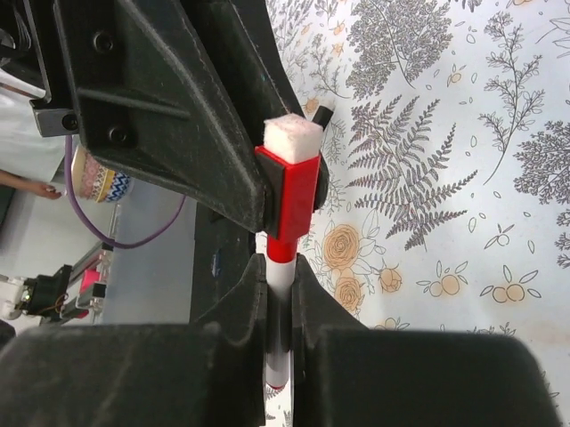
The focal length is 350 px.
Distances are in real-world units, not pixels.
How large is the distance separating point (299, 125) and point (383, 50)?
297mm

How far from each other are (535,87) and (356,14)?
8.78 inches

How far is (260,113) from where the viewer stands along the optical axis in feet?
0.34

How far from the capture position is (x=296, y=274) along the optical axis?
11.3 cm

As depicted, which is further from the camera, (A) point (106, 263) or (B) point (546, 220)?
(A) point (106, 263)

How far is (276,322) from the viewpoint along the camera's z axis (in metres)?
0.11

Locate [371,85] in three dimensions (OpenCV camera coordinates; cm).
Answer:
(8.1, -12.3, 32.6)

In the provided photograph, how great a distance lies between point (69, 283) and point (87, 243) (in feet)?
4.35

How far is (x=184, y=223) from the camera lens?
0.55 meters

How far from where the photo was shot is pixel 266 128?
0.08m

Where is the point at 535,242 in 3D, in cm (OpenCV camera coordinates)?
(14.1, 1.4, 19.5)

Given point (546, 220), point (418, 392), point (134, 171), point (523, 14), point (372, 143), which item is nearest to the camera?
point (418, 392)

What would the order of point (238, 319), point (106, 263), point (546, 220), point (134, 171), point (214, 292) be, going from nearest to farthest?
point (238, 319)
point (134, 171)
point (546, 220)
point (214, 292)
point (106, 263)

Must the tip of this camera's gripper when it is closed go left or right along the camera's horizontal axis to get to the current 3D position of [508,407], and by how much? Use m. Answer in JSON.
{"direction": "right", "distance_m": 0.020}

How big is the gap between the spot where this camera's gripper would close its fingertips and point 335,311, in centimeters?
6.5

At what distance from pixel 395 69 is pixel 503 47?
8.8cm

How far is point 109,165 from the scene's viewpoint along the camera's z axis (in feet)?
0.40

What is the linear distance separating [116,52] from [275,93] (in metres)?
0.06

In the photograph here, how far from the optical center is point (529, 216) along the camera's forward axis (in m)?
0.20

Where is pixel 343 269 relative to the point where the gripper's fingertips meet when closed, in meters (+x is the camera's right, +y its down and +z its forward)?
(0.049, 0.024, 0.141)

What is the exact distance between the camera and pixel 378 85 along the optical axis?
0.32m

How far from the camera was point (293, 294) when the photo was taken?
9.9 cm

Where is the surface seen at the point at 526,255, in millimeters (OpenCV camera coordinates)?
(137, 22, 196)

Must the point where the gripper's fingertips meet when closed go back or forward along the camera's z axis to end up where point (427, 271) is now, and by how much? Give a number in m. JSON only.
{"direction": "forward", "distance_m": 0.087}

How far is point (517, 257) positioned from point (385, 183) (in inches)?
4.40

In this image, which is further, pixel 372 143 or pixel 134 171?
pixel 372 143

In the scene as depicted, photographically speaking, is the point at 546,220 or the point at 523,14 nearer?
the point at 546,220
